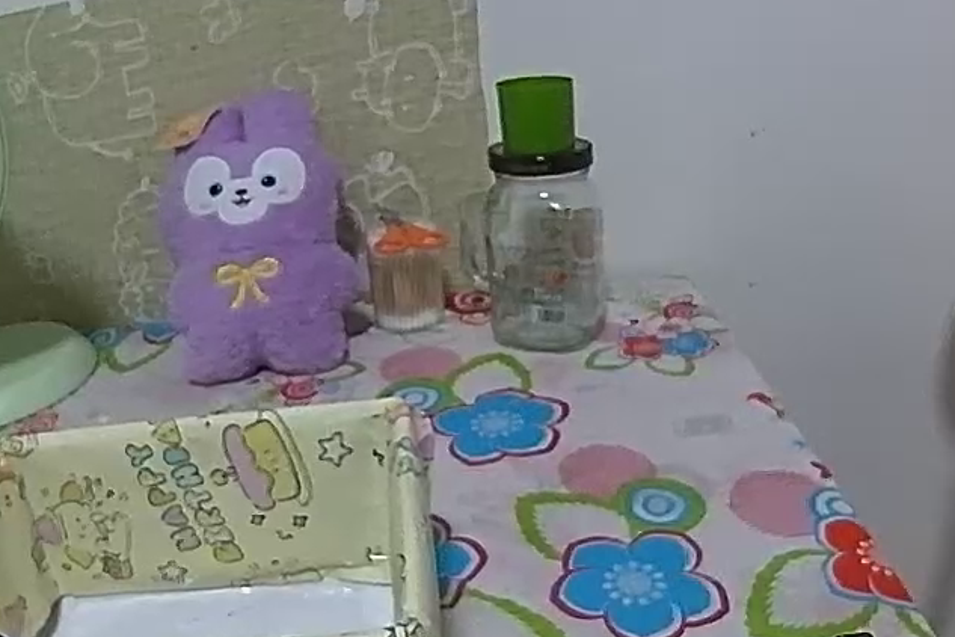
<question>If a text caption were centered exactly between the purple plush animal and the green lid, on which side of the caption would the purple plush animal be: right or left?
a) right
b) left</question>
<answer>b</answer>
<question>Suppose the robot picks up the purple plush animal, then the green lid. Which way does its hand move between the picks, left or right?
a) left
b) right</question>
<answer>b</answer>
<question>Using the usual image convention with the origin at the top-left corner, which has a smaller row index: the purple plush animal or the green lid?
a) the purple plush animal
b) the green lid</question>
<answer>b</answer>
<question>Reading the image line by line, starting at the top like a page of text, which of the purple plush animal or the green lid comes earlier?
a) the green lid
b) the purple plush animal</question>
<answer>a</answer>
